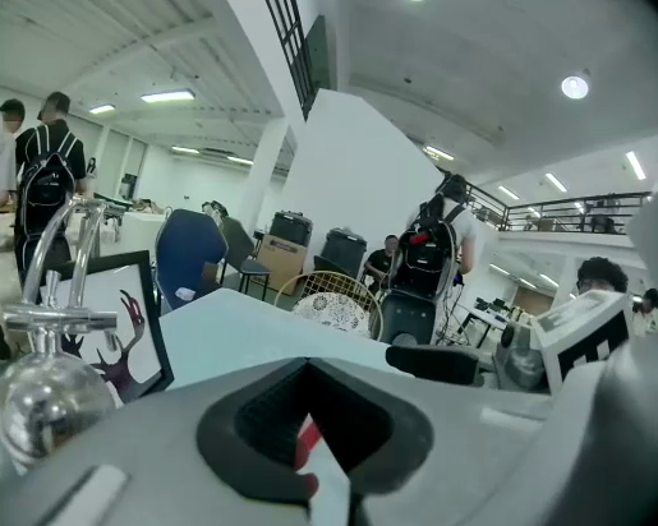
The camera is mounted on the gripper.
The Euclidean distance from the surface at 427,184 to the surface at 323,183 measures 1.79 metres.
The range from the camera to the surface at 199,300 is 0.43 metres.
The distance from the camera to the surface at 187,249 is 0.87 metres.
From the look of it, the surface at 427,184 is 3.08 metres from the camera.
Of the surface at 320,227 and the surface at 244,203, the camera is farther from the surface at 320,227.
In camera coordinates, the surface at 336,150 has a depth of 3.02 metres.
